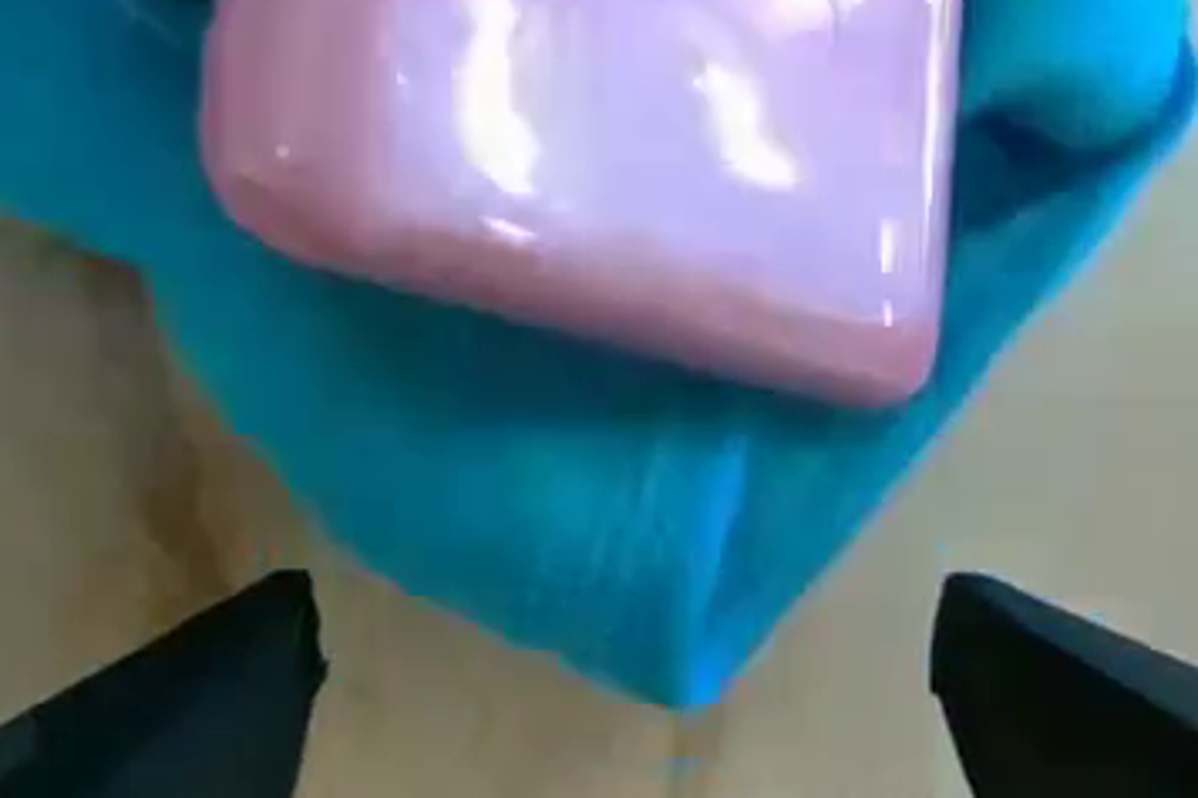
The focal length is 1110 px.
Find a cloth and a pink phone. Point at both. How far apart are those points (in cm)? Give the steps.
Cloth: pixel (593, 530), depth: about 8.5 cm
Pink phone: pixel (593, 92), depth: about 7.1 cm
Gap across the image: about 2.9 cm
Depth gap = 8.5 - 7.1 = 1.4 cm
Straight-line distance = sqrt(gap across the image^2 + depth gap^2) = sqrt(2.9^2 + 1.4^2) = 3.2 cm
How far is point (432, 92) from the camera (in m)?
0.067
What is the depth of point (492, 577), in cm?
8.7
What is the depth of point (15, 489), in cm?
11.2
